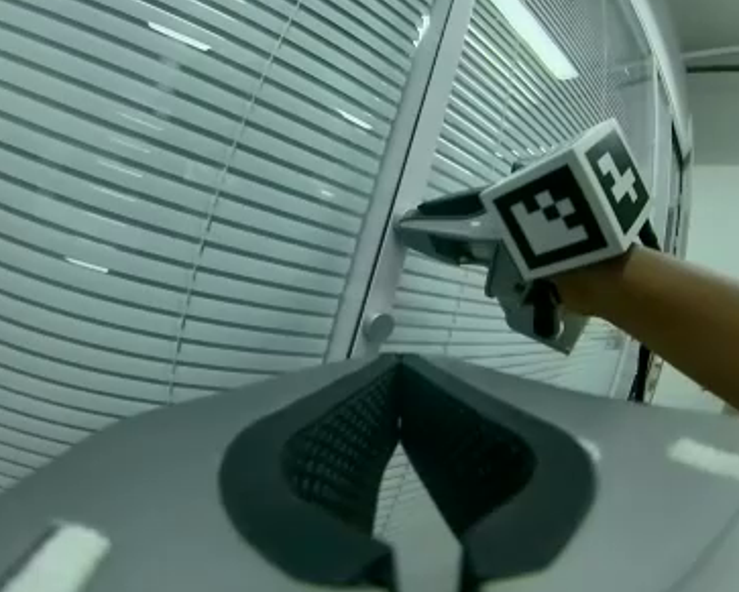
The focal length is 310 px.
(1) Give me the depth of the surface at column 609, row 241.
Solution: Approximately 129 mm.
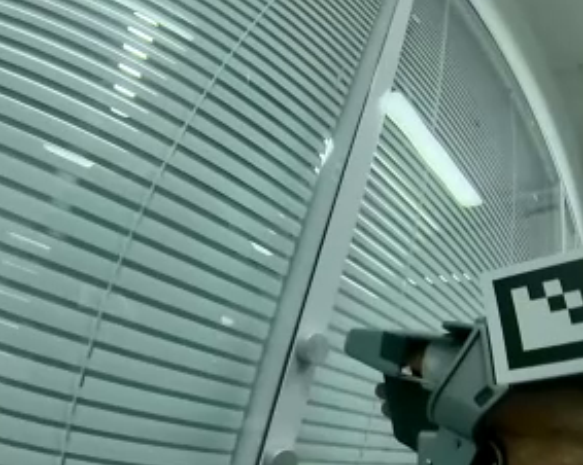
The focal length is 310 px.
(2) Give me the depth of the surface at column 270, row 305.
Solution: Approximately 305 mm.
